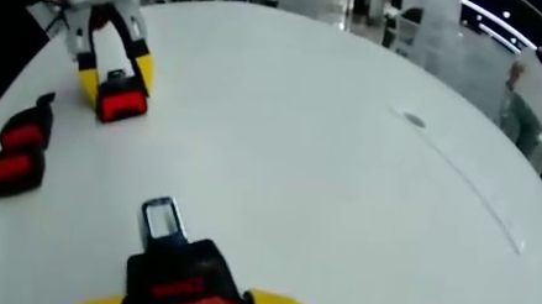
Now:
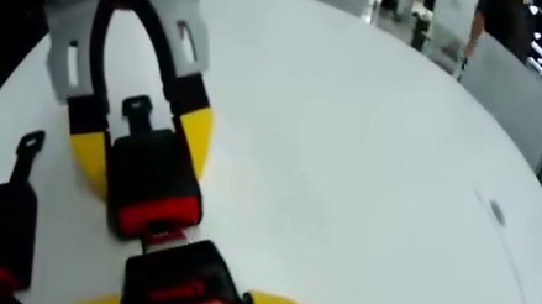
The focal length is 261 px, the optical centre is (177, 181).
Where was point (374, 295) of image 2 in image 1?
[264, 138]
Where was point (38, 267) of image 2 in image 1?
[52, 141]
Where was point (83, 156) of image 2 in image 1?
[83, 82]
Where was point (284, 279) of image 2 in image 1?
[195, 129]
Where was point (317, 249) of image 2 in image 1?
[219, 118]
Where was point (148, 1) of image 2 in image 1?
[115, 8]
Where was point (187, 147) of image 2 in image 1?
[139, 76]
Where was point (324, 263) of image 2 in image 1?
[223, 123]
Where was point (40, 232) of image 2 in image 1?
[53, 129]
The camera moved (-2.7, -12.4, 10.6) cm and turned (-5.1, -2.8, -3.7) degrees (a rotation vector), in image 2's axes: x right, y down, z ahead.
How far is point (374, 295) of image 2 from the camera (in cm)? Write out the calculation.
Match in image 1: (264, 138)
Lens distortion: too large to triangulate
Estimated depth ≈ 11.5 cm
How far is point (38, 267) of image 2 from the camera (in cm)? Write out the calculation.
Match in image 1: (52, 141)
Lens distortion: too large to triangulate
Estimated depth ≈ 14.1 cm
